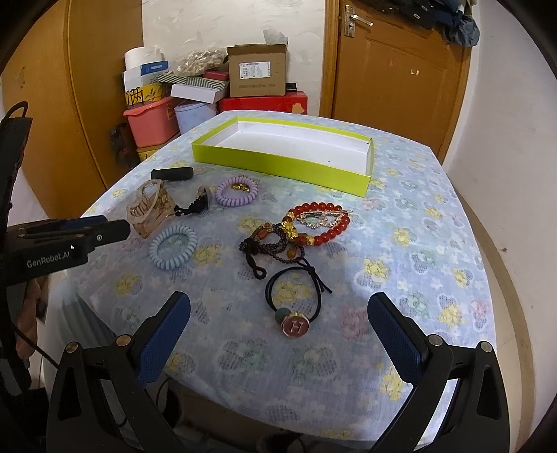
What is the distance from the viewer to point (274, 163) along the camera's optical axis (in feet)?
0.912

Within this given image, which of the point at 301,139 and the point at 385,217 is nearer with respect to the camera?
the point at 385,217

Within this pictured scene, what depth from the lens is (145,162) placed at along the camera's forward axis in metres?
0.343

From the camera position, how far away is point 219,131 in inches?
14.42

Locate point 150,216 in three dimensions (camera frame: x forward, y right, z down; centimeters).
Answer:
(20.1, -13.5, -1.8)

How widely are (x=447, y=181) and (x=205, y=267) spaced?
43.5 centimetres

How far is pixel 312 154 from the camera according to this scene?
1.108 ft

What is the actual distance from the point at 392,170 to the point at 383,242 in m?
0.181

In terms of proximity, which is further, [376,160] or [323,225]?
[376,160]

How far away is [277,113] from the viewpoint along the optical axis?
0.516m

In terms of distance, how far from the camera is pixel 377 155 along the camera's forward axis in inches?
14.00

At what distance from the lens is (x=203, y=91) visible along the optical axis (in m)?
0.690

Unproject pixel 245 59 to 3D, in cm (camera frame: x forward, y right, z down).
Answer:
(67.0, -13.1, -72.6)

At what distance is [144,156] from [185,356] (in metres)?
0.991

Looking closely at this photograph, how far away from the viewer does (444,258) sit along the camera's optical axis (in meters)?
0.192

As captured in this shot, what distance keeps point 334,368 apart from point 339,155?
31.7 centimetres

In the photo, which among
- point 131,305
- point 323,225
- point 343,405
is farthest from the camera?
point 323,225

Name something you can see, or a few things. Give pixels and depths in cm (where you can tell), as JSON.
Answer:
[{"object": "wooden door", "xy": [393, 70], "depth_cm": 72.6}, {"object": "light-blue coil tie", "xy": [172, 245]}, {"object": "blue floral cloth", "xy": [400, 244], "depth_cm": 20.8}, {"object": "lime-green box", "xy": [278, 167], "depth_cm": 27.9}, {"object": "red bead bracelet", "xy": [320, 223]}, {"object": "purple coil tie", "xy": [236, 192]}]
